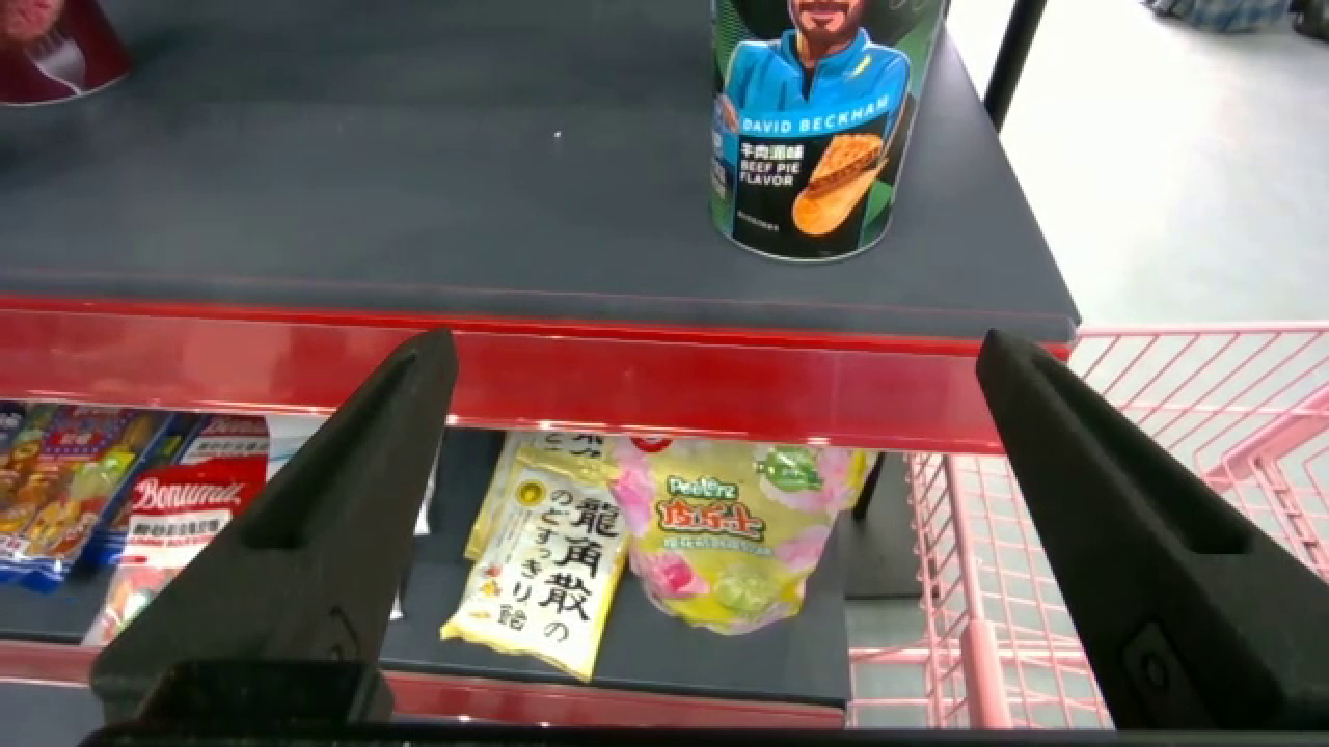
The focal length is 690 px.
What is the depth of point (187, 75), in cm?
35.8
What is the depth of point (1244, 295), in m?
1.605
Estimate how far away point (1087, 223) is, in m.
1.769
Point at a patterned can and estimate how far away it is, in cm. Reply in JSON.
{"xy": [819, 59], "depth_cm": 18.5}
